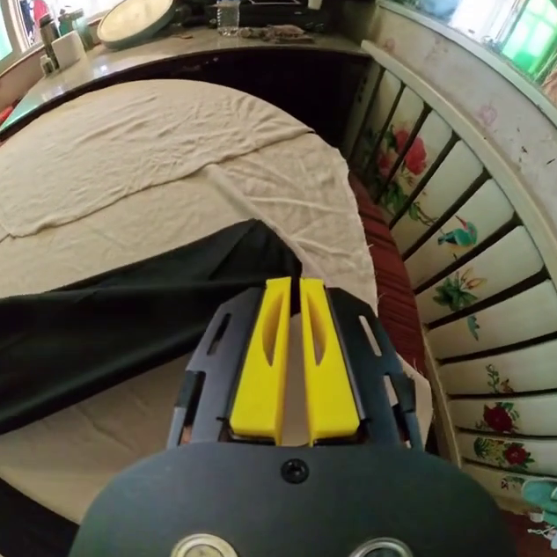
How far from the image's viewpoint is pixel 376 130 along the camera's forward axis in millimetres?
778

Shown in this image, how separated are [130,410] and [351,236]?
0.354m

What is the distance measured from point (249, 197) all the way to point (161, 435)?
32.2 centimetres

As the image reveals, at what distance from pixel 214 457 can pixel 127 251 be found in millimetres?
326

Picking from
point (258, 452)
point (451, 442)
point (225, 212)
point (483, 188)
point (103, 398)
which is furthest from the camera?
point (451, 442)

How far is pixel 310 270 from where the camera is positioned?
0.967ft

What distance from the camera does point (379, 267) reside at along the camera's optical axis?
1.025 ft

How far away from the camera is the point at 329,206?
346mm

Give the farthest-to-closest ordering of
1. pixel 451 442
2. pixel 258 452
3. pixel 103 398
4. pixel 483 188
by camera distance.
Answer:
1. pixel 451 442
2. pixel 483 188
3. pixel 103 398
4. pixel 258 452

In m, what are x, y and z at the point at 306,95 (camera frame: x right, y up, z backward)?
(0.099, 0.693, -0.781)

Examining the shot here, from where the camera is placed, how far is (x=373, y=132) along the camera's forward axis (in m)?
0.795

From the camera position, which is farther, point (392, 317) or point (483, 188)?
point (483, 188)

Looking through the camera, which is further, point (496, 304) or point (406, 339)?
point (496, 304)

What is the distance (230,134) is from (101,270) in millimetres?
313

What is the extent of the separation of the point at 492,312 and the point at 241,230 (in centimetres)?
62.9

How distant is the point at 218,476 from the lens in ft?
0.139

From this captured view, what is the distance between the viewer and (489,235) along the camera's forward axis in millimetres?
449

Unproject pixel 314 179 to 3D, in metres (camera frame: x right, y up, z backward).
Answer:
(0.055, 0.154, -0.365)

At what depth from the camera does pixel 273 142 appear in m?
0.395

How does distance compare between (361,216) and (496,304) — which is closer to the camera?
(361,216)

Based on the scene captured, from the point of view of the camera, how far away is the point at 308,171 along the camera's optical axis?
372 mm

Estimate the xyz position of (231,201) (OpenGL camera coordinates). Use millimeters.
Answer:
(-67, 109, -338)

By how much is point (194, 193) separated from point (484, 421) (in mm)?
932
